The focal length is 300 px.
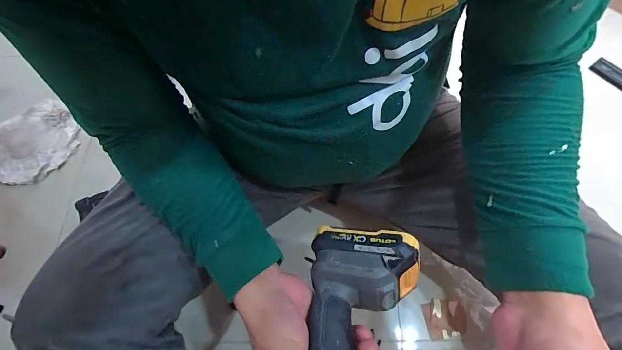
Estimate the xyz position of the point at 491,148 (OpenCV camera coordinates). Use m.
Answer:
(0.175, -0.025, 0.299)

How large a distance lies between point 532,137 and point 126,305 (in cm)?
43.3

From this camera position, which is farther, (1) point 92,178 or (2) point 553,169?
(1) point 92,178

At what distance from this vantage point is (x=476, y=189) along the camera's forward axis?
30.7 centimetres

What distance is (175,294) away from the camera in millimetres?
356

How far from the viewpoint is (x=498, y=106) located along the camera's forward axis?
30.0 cm

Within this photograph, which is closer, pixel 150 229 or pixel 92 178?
pixel 150 229

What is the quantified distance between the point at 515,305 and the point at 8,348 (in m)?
0.797

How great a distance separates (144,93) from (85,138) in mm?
445

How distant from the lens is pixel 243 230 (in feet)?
1.042

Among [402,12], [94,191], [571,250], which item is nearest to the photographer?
[402,12]

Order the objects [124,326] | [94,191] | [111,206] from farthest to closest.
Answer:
[94,191], [111,206], [124,326]

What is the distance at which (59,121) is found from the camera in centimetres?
62.3

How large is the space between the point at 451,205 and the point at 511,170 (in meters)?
0.126

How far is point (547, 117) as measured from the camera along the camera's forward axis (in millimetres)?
284

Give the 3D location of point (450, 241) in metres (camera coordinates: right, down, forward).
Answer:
(0.183, 0.088, 0.403)

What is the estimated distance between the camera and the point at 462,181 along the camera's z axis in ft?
1.318

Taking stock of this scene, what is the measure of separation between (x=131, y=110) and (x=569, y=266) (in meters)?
0.410

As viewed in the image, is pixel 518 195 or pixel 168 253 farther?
pixel 168 253

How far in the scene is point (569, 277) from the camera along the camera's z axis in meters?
0.244

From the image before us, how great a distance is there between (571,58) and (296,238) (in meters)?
0.454

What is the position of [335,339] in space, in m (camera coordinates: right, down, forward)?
(0.022, 0.148, 0.273)

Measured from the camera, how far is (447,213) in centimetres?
40.6
